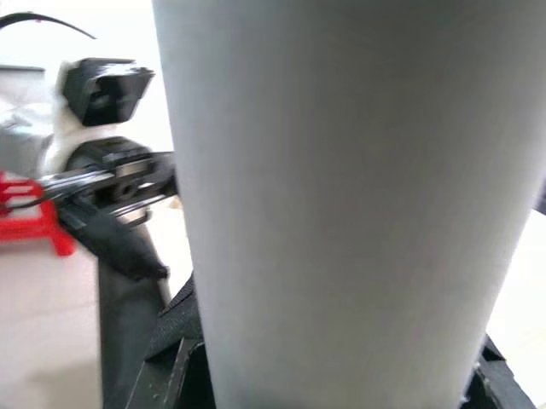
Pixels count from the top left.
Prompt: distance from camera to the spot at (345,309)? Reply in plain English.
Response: The depth of the spot at (345,309) is 1.9 inches.

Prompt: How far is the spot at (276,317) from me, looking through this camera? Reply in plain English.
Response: The camera sees the spot at (276,317) at a depth of 2.1 inches.

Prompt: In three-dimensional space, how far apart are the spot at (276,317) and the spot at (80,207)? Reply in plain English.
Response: In the real scene, the spot at (276,317) and the spot at (80,207) are separated by 6.2 inches, point to point.

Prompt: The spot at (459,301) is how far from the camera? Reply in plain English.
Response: The z-distance from the camera to the spot at (459,301) is 2.0 inches.

